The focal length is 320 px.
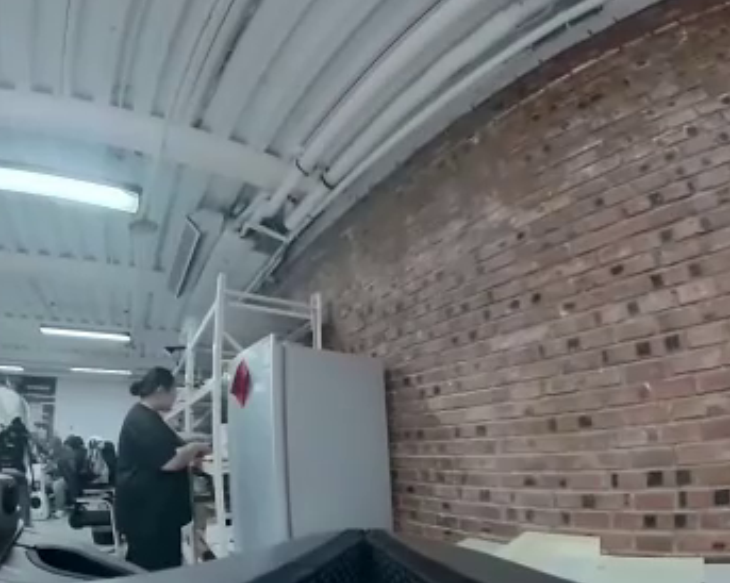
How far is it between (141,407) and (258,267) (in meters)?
1.586

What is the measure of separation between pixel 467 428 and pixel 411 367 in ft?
1.261

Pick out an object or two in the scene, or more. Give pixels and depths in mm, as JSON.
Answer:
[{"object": "box", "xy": [554, 547], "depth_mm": 671}]

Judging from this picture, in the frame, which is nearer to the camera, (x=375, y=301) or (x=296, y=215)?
(x=375, y=301)

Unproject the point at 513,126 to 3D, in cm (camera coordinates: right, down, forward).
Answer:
(59.9, -70.9, 126.1)

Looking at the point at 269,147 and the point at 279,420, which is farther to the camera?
the point at 269,147

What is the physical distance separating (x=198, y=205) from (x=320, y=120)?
1201mm

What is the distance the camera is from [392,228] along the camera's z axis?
171.4cm

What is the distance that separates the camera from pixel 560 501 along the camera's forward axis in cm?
73.5

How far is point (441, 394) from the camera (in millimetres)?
1211

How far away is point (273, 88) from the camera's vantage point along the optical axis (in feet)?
5.578

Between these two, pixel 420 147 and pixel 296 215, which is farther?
pixel 296 215

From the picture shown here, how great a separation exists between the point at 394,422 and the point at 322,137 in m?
1.401

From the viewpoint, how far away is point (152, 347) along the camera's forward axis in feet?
14.206

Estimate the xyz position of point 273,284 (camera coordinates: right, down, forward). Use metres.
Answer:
(-0.809, -0.082, 2.846)

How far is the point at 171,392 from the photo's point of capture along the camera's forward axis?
4.677ft

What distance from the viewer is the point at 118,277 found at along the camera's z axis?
10.257 ft

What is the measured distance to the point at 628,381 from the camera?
0.716 m
